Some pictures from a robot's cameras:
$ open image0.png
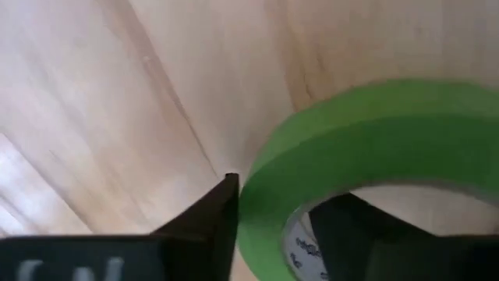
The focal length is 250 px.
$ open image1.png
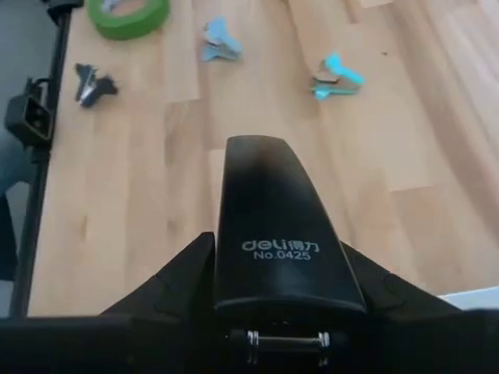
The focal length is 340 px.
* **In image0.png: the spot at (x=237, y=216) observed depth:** 95 mm.
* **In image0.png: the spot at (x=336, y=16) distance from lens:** 72 mm.
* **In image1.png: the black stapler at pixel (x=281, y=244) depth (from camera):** 77 mm.
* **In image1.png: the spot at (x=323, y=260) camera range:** 75 mm.
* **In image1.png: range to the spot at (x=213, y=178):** 374 mm.
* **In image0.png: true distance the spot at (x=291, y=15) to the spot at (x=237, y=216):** 71 mm.
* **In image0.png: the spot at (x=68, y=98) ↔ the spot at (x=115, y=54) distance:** 45 mm.
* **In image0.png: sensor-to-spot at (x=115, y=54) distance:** 102 mm.
